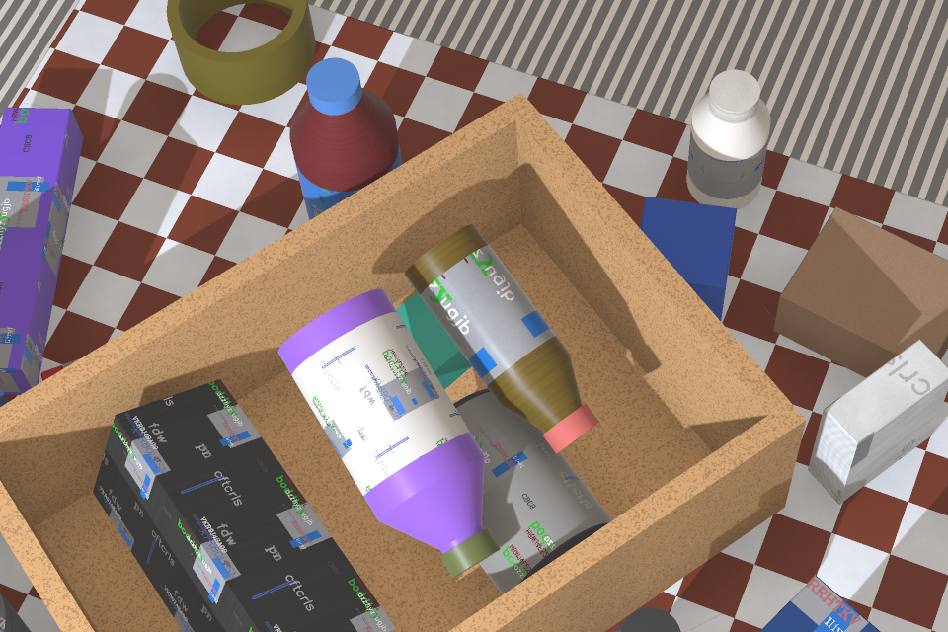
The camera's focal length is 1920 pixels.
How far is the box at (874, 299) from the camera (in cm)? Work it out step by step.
Real size: about 8.3 cm
Opposite edges: (842, 365), (904, 240)
Size in the image = sqrt((904 - 842)^2 + (365 - 240)^2) = 140 px
Depth = focal length * real size / size in the image = 1920 * 8.3 / 140 = 113.8 cm
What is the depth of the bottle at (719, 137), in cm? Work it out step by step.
Real size: about 4.6 cm
Opposite edges: (690, 133), (767, 144)
Size in the image = sqrt((767 - 690)^2 + (144 - 133)^2) = 78 px
Depth = focal length * real size / size in the image = 1920 * 4.6 / 78 = 113.2 cm
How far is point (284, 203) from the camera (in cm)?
123.5
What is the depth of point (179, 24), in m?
1.25
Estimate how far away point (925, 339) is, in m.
1.11
